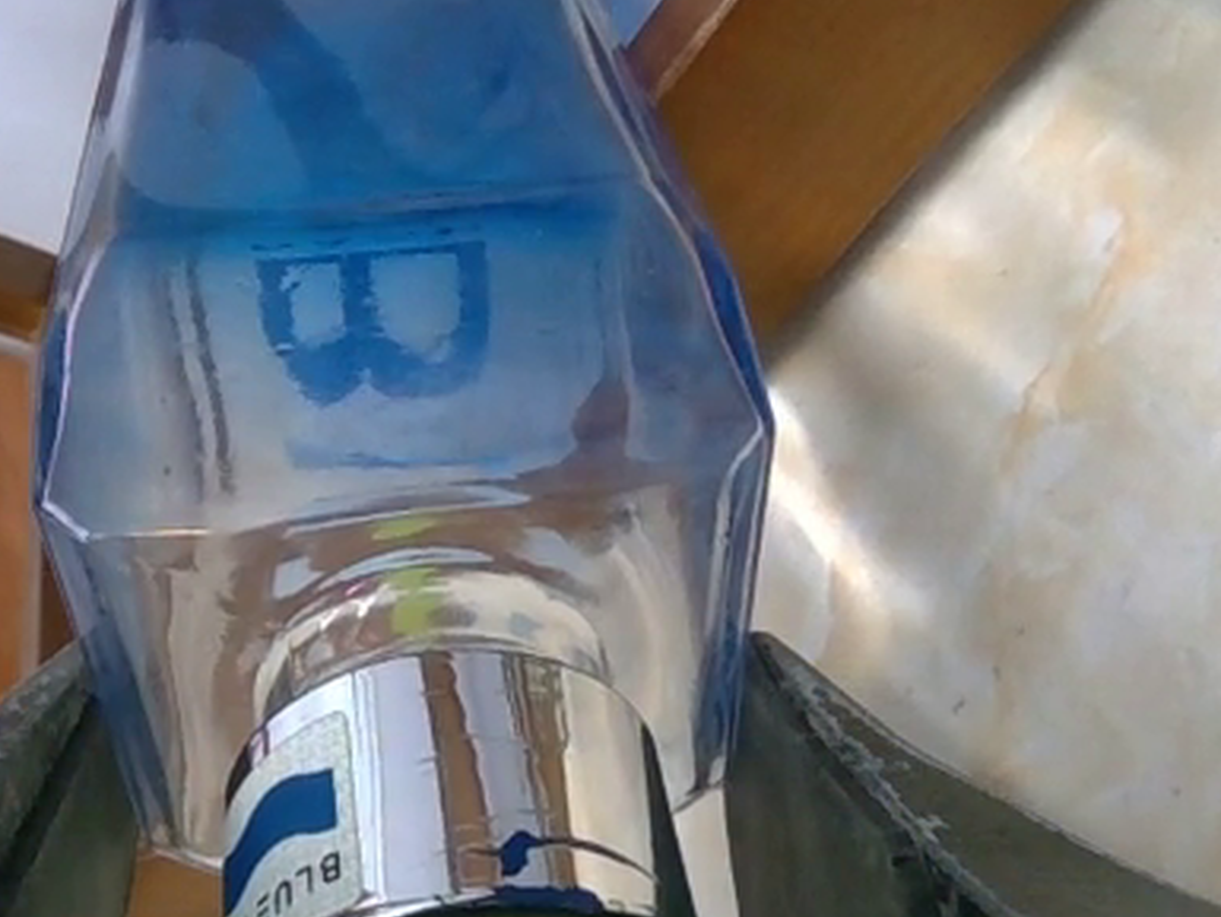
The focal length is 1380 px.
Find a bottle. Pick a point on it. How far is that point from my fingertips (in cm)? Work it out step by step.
Where the fingertips would meet: at (449, 655), depth: about 14.9 cm
Bottle: at (404, 426), depth: about 11.1 cm
Ahead = object depth - fingertip depth = 11.1 - 14.9 = -3.8 cm
Right of the fingertips: about -0.3 cm
Down from the fingertips: about -2.4 cm
Straight-line distance = sqrt(ahead^2 + right^2 + down^2) = sqrt((-3.8)^2 + (-0.3)^2 + (-2.4)^2) = 4.5 cm
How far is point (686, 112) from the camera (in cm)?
16.7
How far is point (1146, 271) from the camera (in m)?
0.153
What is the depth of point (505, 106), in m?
0.130
